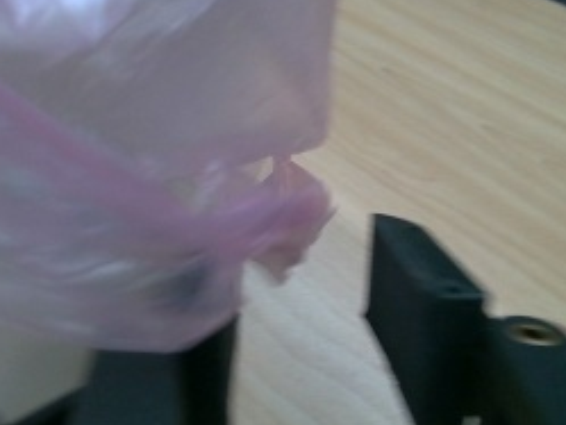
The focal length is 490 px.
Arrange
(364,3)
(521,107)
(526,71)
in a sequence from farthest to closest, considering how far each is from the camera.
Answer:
(364,3) > (526,71) > (521,107)

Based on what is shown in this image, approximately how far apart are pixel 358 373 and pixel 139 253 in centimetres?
14.8

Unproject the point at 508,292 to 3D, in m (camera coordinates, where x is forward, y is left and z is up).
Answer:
(0.224, -0.101, -0.036)

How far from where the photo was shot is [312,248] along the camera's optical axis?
232mm

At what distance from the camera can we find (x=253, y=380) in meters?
0.19

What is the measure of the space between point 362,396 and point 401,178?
4.78 inches

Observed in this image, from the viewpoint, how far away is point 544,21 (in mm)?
385

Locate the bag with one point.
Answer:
[289,219]

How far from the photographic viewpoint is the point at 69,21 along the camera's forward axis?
0.06 metres

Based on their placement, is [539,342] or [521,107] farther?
[521,107]

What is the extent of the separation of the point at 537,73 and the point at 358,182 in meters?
0.17

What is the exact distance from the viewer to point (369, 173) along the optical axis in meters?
0.27

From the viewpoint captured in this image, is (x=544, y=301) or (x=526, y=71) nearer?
(x=544, y=301)

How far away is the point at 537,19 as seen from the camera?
386 mm

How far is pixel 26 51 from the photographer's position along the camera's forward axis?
0.195 ft

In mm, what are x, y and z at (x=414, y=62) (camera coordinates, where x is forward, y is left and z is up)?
(336, -88, 100)

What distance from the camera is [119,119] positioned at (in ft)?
0.22
